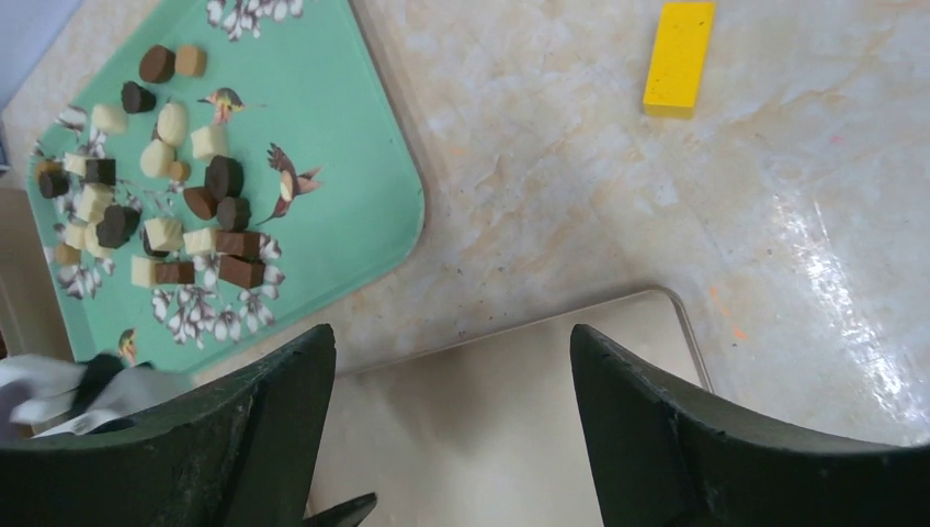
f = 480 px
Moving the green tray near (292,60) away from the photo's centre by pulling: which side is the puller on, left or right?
left
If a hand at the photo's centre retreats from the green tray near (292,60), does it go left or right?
right
